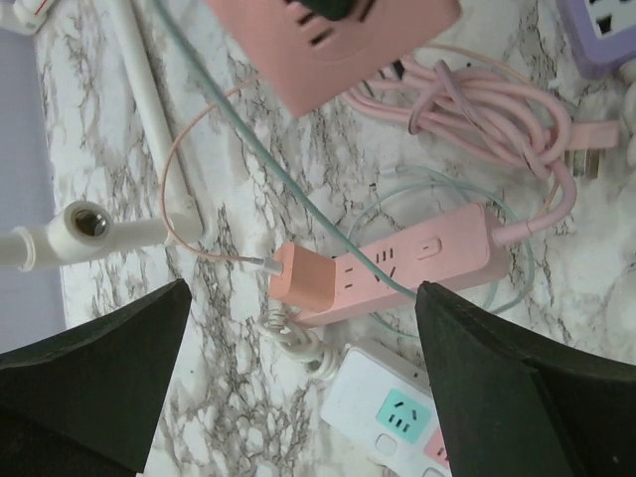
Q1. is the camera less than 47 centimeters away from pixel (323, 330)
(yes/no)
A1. yes

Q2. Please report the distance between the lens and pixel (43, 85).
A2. about 55 centimeters

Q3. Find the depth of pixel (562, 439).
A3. about 6 centimeters

